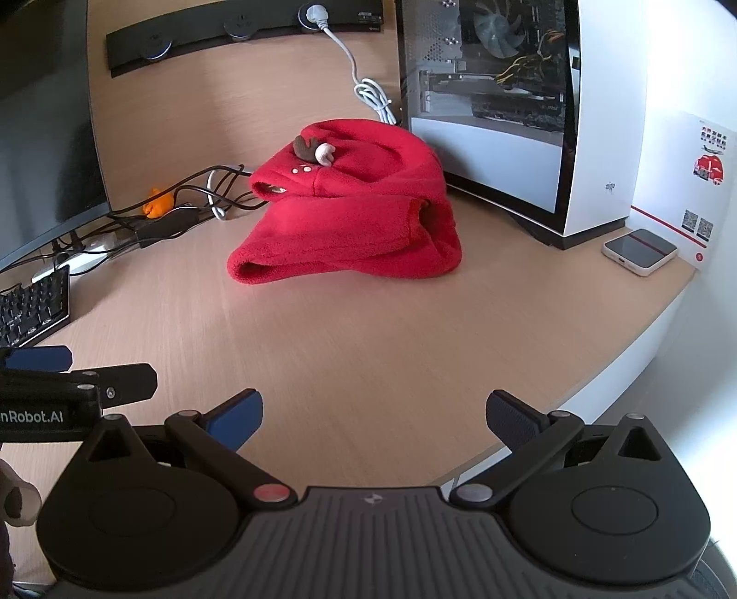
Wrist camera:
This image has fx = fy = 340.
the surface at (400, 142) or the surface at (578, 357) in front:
the surface at (578, 357)
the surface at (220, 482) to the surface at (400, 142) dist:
44.1 cm
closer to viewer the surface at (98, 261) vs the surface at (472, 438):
the surface at (472, 438)
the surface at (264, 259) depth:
34.6 cm
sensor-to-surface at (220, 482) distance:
6.0 cm
